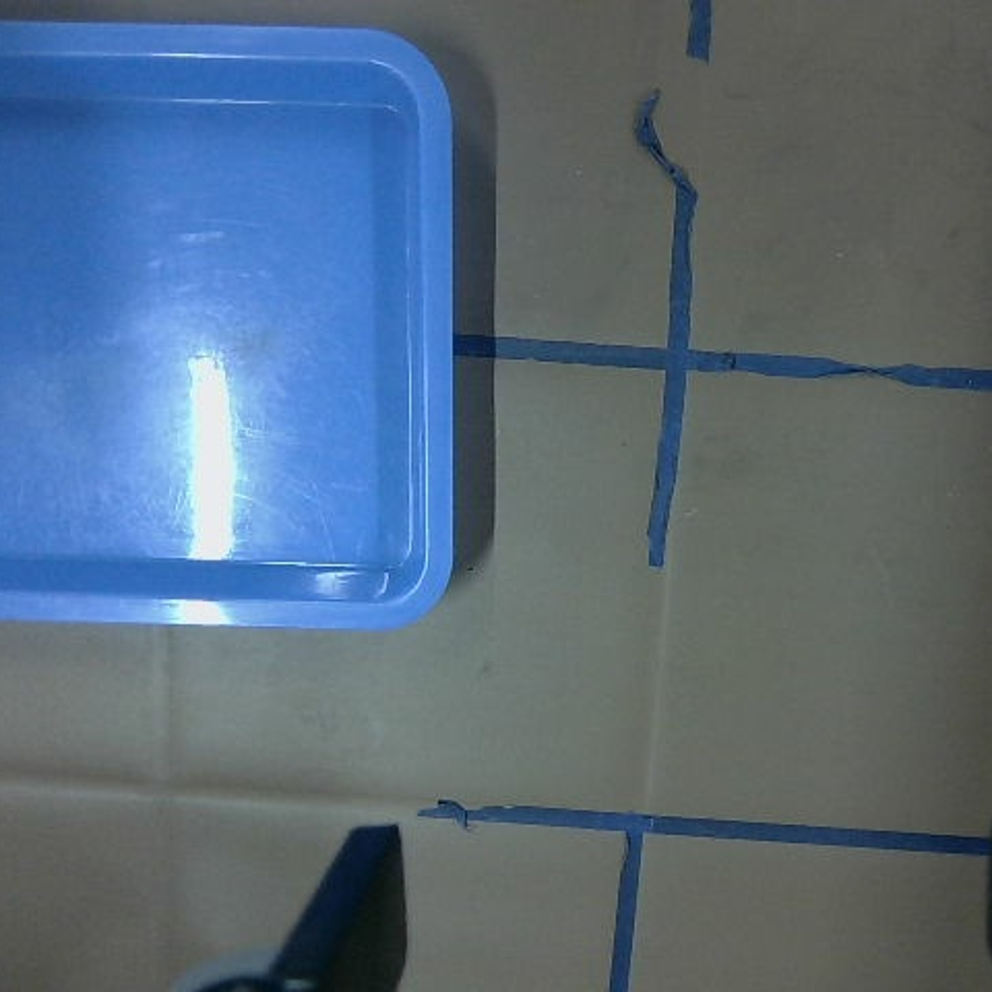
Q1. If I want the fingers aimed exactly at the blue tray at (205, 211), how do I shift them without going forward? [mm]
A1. Left 206 millimeters / up 158 millimeters

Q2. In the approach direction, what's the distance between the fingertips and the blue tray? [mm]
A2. 306 millimeters

